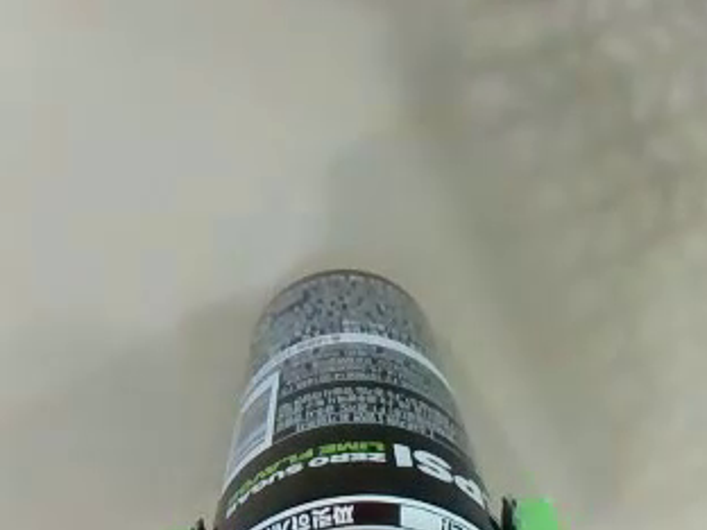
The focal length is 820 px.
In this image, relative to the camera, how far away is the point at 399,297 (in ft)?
0.836

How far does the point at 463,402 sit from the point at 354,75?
0.112m

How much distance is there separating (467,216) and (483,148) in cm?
2.2

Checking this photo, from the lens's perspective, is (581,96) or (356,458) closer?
(356,458)

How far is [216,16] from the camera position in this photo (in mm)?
246

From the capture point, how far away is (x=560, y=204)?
0.844 ft

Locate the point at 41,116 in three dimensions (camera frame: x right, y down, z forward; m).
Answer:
(-0.101, -0.049, 0.251)

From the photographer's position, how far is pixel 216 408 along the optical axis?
270 millimetres

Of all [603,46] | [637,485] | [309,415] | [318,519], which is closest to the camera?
[318,519]

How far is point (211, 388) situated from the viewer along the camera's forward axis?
0.882 feet

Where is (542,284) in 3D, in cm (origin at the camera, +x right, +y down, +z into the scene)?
(6.1, 0.6, 26.2)

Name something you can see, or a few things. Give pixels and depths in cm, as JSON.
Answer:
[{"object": "can", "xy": [352, 445], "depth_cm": 14.0}]

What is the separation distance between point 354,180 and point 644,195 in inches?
3.72

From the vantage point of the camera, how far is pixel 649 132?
9.95 inches

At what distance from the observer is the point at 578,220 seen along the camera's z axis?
258 millimetres

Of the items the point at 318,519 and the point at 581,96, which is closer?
the point at 318,519

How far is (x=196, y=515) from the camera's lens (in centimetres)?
27.8

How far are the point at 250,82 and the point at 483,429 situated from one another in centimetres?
13.7
